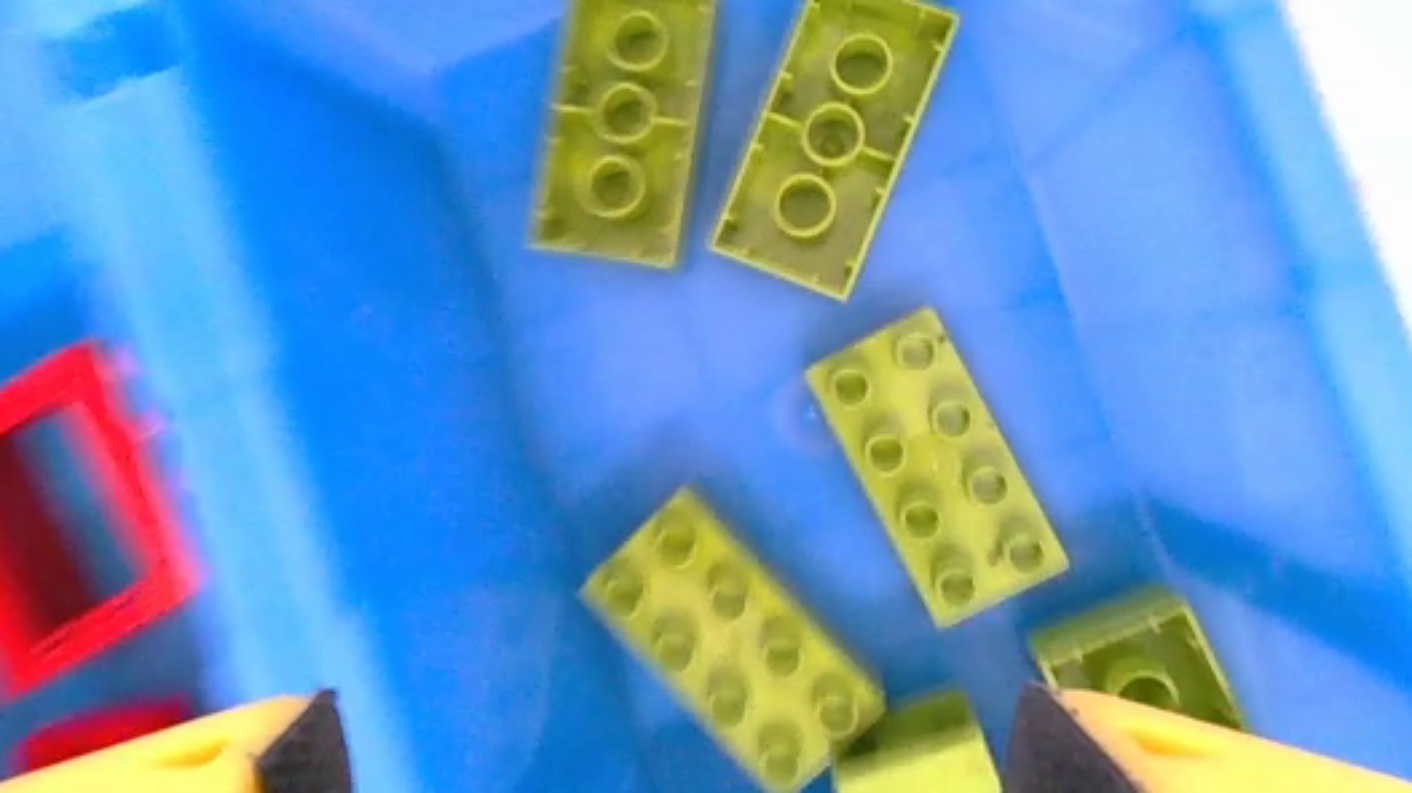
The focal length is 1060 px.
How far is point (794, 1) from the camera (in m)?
0.243
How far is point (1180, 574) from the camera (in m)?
0.219
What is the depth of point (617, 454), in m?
0.251
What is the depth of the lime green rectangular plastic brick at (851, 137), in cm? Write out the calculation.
Actual span ≈ 3.2 cm
Opposite edges: (766, 104), (903, 158)
Span in pixels = √((903 − 766)² + (158 − 104)²) = 147 px
Distance from the camera = focal length × actual span ÷ span in pixels = 1060 × 3.2 ÷ 147 = 23.1 cm
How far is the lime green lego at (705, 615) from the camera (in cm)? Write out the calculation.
Actual span ≈ 6.1 cm
Opposite edges: (632, 539), (832, 748)
Span in pixels = √((832 − 632)² + (748 − 539)²) = 289 px
Distance from the camera = focal length × actual span ÷ span in pixels = 1060 × 6.1 ÷ 289 = 22.4 cm
